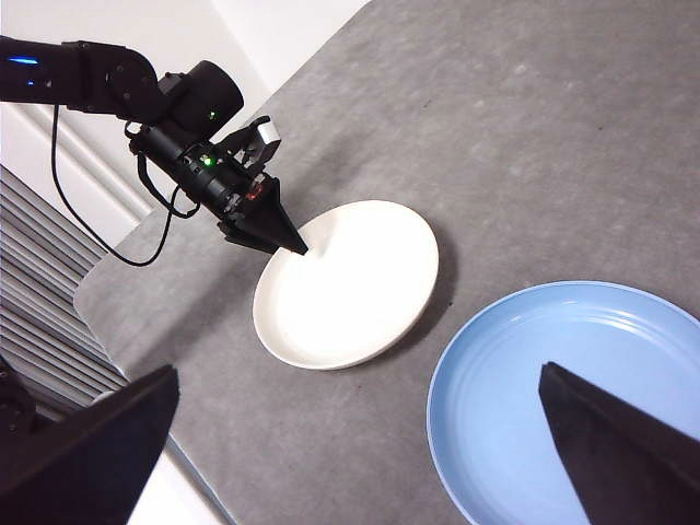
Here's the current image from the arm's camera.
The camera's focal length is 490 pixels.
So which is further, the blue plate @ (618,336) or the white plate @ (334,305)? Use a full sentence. Of the blue plate @ (618,336) and the white plate @ (334,305), the more distant from the viewpoint is the white plate.
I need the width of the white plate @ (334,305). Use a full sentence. To fit around the white plate @ (334,305), the fingers should spread 19.1 cm.
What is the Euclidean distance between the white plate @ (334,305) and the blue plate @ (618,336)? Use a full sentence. The distance of the white plate @ (334,305) from the blue plate @ (618,336) is about 24.9 cm.
